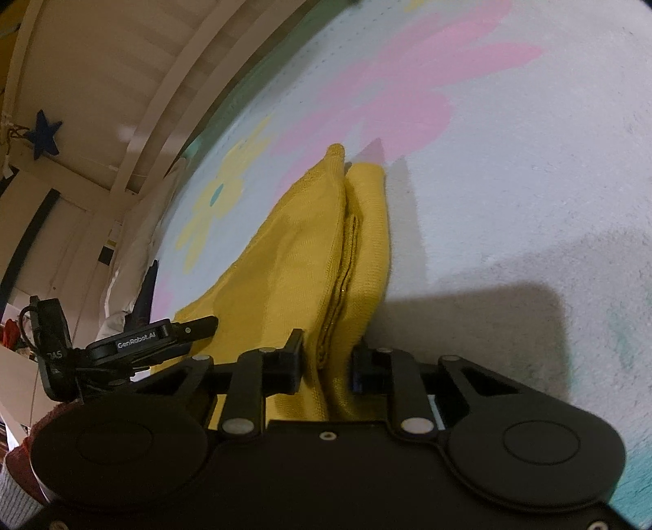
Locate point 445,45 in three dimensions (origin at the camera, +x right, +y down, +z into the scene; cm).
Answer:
(9.0, -18.2, 18.3)

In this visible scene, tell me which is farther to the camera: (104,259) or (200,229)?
(104,259)

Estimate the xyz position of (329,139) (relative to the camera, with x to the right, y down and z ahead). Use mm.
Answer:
(-4, -119, 256)

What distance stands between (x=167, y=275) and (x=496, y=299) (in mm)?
596

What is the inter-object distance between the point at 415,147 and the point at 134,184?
130.2 centimetres

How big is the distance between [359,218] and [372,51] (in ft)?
0.794

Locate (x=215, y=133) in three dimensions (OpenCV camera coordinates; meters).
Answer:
(-0.338, -0.397, 0.764)

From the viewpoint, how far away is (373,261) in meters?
0.148

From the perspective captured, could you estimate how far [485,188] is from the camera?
0.407ft

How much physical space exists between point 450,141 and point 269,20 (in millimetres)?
832

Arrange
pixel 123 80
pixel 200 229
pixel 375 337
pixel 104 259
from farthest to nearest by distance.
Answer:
pixel 104 259
pixel 123 80
pixel 200 229
pixel 375 337

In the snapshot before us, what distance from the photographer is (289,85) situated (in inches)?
17.40

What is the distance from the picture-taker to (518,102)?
0.394 feet

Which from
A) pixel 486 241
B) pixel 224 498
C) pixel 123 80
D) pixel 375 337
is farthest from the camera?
pixel 123 80

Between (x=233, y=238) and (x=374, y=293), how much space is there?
0.245 meters

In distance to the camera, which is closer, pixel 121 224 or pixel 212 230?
pixel 212 230

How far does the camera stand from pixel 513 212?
110 millimetres

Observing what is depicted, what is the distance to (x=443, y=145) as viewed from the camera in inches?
6.02

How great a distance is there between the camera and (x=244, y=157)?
1.452ft

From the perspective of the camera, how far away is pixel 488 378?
76mm

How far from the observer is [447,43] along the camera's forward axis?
7.14 inches

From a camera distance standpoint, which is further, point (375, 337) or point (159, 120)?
point (159, 120)
